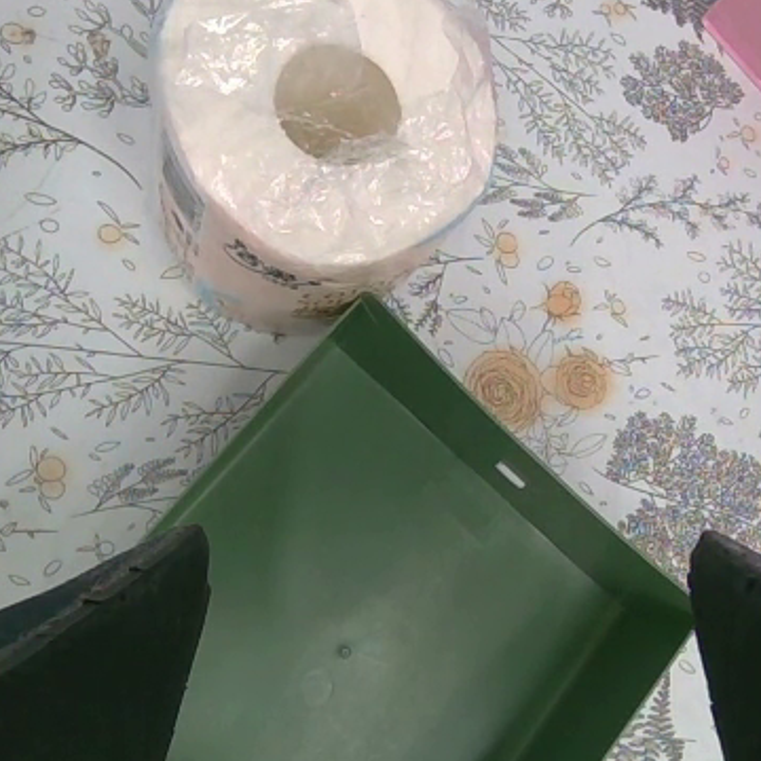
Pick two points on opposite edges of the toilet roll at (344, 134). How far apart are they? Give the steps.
Real size ≈ 10.5 cm
Endpoints: (162, 139), (496, 131)
Size in pixels = sqrt((496 - 162)^2 + (139 - 131)^2) = 334 px
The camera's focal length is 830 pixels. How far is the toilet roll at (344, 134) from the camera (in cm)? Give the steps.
Distance = focal length * real size / size in pixels = 830 * 10.5 / 334 = 26.1 cm
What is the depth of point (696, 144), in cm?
43.3
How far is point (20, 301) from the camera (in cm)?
31.8
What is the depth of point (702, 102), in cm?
43.8
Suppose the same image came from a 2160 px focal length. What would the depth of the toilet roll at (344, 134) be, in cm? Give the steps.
Distance = focal length * real size / size in pixels = 2160 * 10.5 / 334 = 67.9 cm
